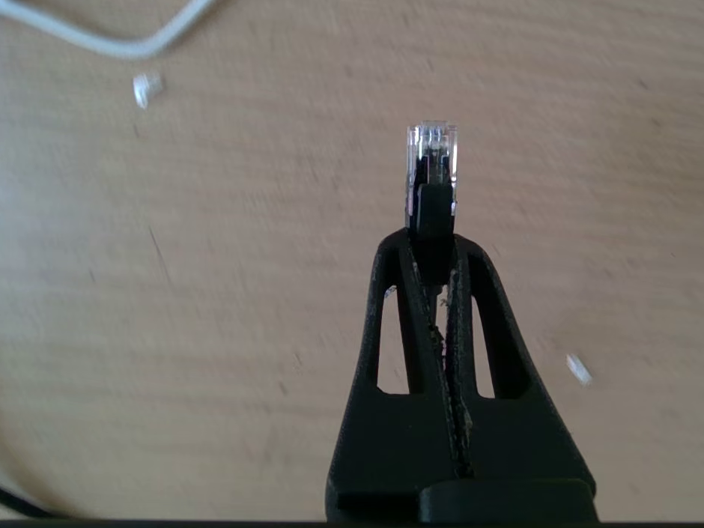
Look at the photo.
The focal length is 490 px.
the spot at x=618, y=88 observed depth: 17.1 centimeters
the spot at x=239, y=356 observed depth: 20.0 centimeters
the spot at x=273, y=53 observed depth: 17.1 centimeters
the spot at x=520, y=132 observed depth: 17.6 centimeters
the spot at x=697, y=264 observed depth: 18.8 centimeters
